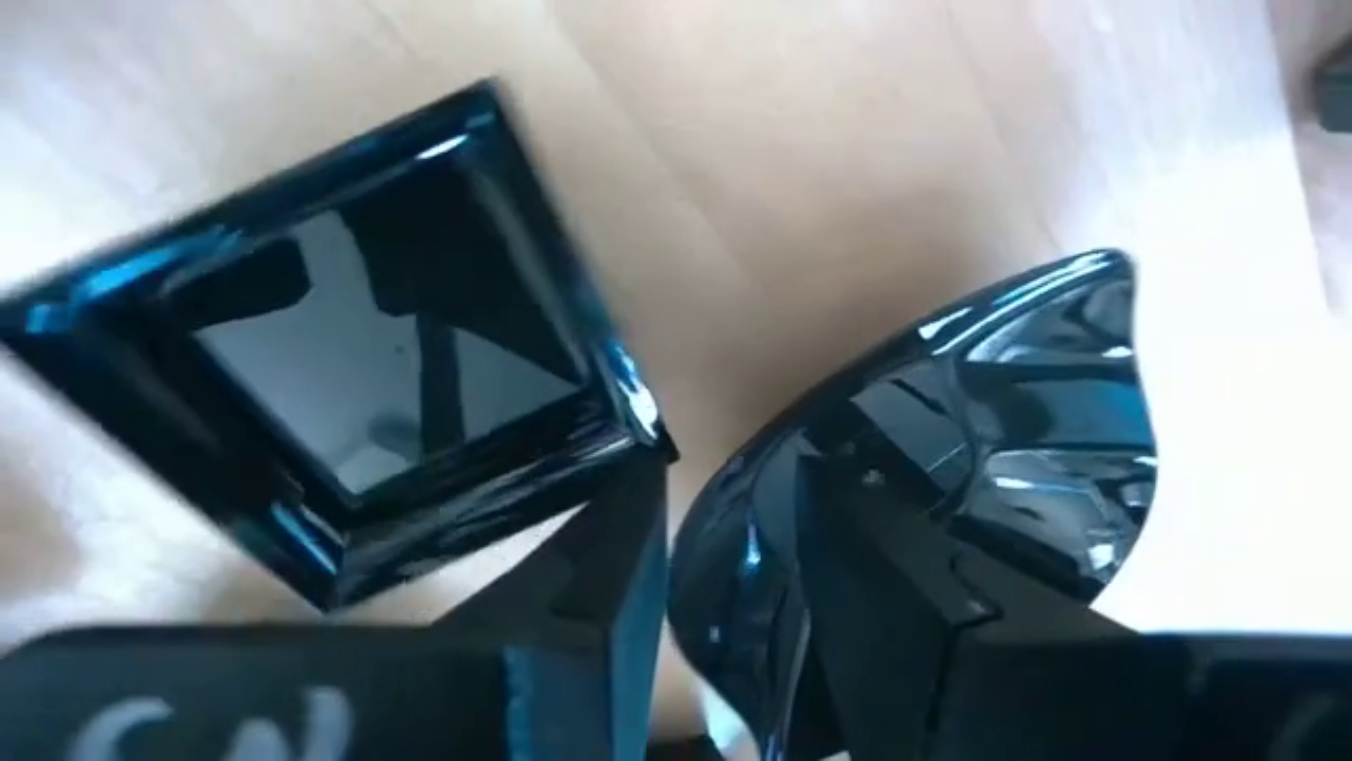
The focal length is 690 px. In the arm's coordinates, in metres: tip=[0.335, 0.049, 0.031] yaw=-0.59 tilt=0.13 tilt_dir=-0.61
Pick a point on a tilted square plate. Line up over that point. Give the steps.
Tilted square plate: pixel (349, 432)
Where the gripper would land: (738, 492)
Offset right in the image ≈ -0.056 m
Offset up in the image ≈ 0.014 m
Image right, in the arm's axes = (cos(yaw), sin(yaw)) = (cos(-0.59), sin(-0.59)) = (0.831, -0.556)
Image up, in the arm's axes = (-sin(yaw), cos(yaw)) = (0.556, 0.831)
Move = offset right * image right + offset up * image up = -0.056 * (0.831, -0.556) + 0.014 * (0.556, 0.831) = (-0.039, 0.043) m
Target = tip + move = (0.335, 0.049) + (-0.039, 0.043) = (0.296, 0.092) m
Distance to move = sqrt((-0.039)^2 + 0.043^2) = 0.058 m
Lined up before the move (within 0.02 m)? 0.058 >= 0.02, so no
